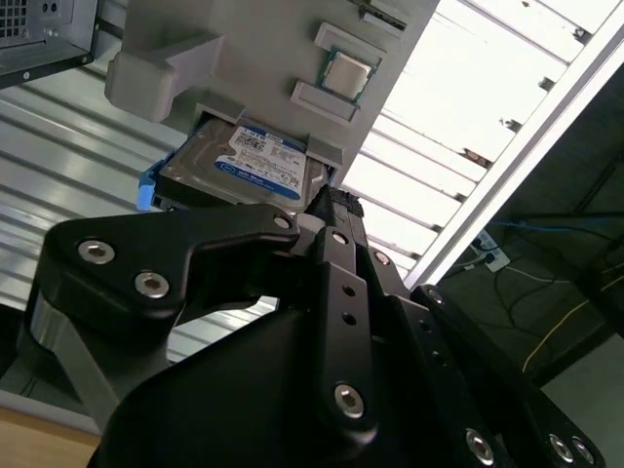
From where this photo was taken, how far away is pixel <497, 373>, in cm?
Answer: The depth is 9.7 centimetres.
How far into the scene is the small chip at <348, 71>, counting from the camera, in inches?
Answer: Maybe 12.1 inches.
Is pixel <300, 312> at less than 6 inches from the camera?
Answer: Yes.
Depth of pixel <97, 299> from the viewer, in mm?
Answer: Pixel <97, 299> sits about 69 millimetres away.
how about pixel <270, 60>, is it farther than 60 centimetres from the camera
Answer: No.
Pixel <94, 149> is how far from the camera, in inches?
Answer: Close to 14.6 inches.
